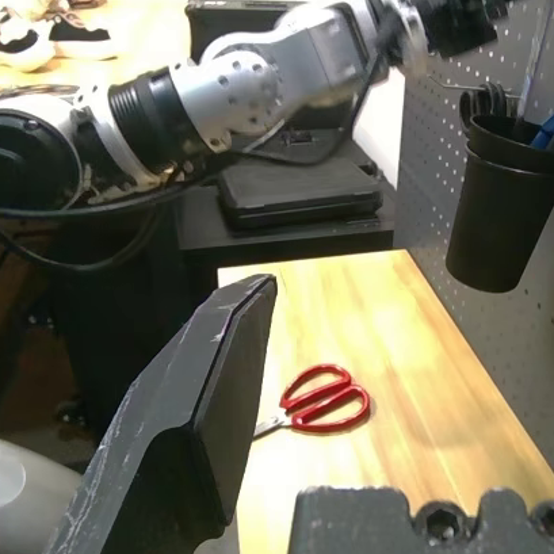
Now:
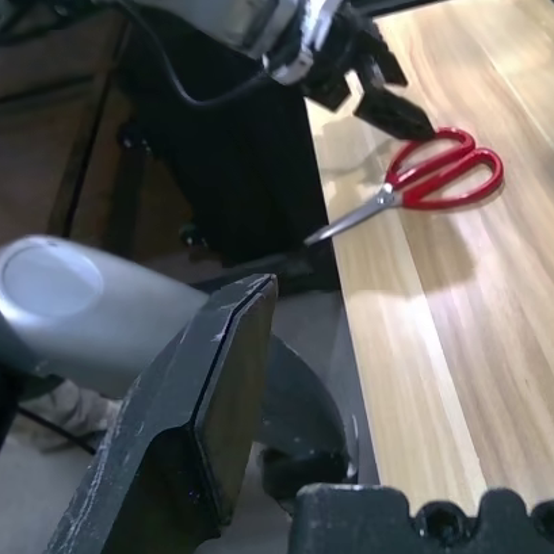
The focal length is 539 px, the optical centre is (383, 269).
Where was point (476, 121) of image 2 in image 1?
[353, 362]
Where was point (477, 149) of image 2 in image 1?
[352, 385]
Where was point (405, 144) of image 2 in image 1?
[298, 374]
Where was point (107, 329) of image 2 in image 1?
[24, 523]
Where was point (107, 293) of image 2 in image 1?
[31, 488]
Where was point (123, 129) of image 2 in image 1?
[33, 307]
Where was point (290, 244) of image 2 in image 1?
hidden
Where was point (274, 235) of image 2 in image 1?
hidden
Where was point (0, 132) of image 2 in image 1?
out of view
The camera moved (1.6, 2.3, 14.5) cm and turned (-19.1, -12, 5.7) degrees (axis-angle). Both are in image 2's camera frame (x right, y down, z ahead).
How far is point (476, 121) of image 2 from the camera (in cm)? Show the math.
Same point in image 1: (353, 362)
Lens distortion: small
Corrected for the turn = (353, 362) rotated by (19.1, 12, -5.7) degrees = (468, 177)
Parallax in y = 177 - 121 = 56 px
Pixels from centre = 177 - 269 = -92 px
Depth = (focal length * move down - pixels from centre * move ahead) / parallax = (539 * 2.3 - (-92) * 14.5) / 56 = (1239.7 - (-1334)) / 56 = 2573.7 / 56 = 46.0 cm
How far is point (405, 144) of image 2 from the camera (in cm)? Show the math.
Same point in image 1: (298, 374)
Lens distortion: small
Corrected for the turn = (298, 374) rotated by (19.1, 12, -5.7) degrees = (414, 194)
Parallax in y = 194 - 144 = 50 px
Pixels from centre = 194 - 269 = -75 px
Depth = (focal length * move down - pixels from centre * move ahead) / parallax = (539 * 2.3 - (-75) * 14.5) / 50 = (1239.7 - (-1087.5)) / 50 = 2327.2 / 50 = 46.5 cm
